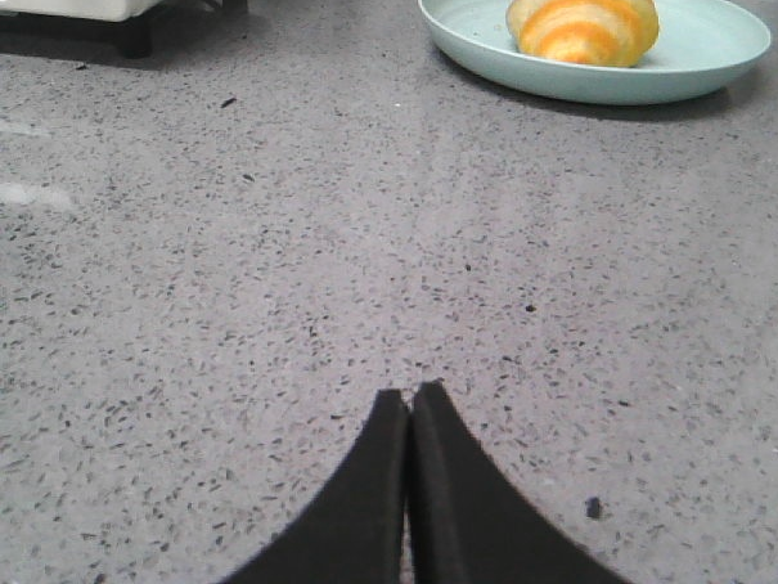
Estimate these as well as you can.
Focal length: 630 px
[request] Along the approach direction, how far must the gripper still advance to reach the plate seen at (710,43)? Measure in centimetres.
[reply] about 31 centimetres
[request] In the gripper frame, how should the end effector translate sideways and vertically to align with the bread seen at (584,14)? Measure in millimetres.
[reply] right 90 millimetres; up 75 millimetres
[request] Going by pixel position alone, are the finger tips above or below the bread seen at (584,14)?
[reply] below
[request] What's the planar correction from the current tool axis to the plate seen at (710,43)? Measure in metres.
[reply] right 0.18 metres; up 0.06 metres
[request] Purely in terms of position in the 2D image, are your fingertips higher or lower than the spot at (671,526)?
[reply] higher
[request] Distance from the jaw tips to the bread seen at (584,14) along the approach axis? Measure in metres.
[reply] about 0.25 metres
